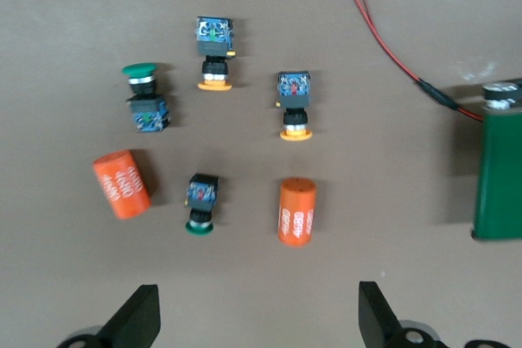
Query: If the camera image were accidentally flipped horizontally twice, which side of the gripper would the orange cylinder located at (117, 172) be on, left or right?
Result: left
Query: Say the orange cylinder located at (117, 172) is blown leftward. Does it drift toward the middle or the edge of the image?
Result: the edge
